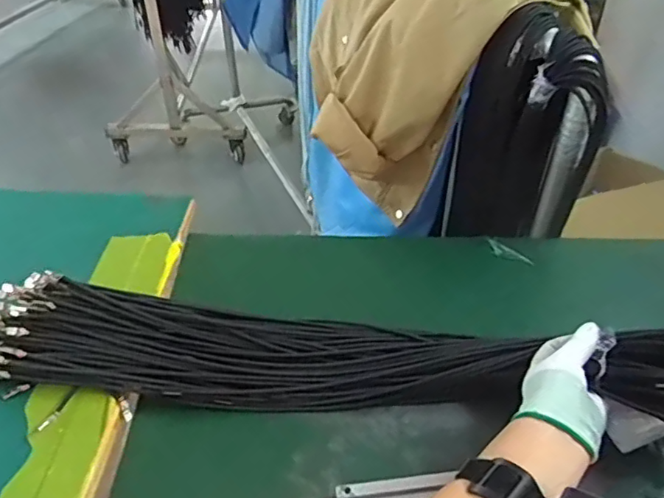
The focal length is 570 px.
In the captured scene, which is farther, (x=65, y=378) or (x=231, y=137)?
(x=231, y=137)

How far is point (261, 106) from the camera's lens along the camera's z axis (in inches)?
85.72

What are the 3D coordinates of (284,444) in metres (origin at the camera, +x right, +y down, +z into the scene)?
(-0.044, 0.182, 0.531)

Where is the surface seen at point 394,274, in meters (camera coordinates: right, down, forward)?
(0.085, 0.034, 0.759)

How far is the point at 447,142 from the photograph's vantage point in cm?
77.6

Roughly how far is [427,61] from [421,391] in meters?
0.418

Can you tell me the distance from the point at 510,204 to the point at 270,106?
5.111ft

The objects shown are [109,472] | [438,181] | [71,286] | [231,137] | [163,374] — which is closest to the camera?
[109,472]

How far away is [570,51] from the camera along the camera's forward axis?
625mm

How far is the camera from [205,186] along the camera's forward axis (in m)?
2.180

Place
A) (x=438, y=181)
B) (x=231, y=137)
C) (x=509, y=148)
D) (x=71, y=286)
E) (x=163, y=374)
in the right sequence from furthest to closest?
(x=231, y=137)
(x=438, y=181)
(x=509, y=148)
(x=71, y=286)
(x=163, y=374)

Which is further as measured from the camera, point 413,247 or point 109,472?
point 413,247

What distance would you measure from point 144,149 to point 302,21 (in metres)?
1.093

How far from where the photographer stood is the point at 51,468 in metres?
0.497

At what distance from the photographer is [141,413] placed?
53.8 centimetres

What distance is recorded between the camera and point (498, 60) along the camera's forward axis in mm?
671

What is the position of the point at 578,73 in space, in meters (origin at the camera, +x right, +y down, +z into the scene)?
(0.277, -0.198, 0.620)

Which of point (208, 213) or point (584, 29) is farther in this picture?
point (208, 213)

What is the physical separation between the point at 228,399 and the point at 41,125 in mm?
2254

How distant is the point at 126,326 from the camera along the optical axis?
0.585m

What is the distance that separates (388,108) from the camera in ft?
2.520

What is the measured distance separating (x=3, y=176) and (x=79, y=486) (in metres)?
1.910

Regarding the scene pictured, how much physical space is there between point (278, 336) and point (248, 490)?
150 mm
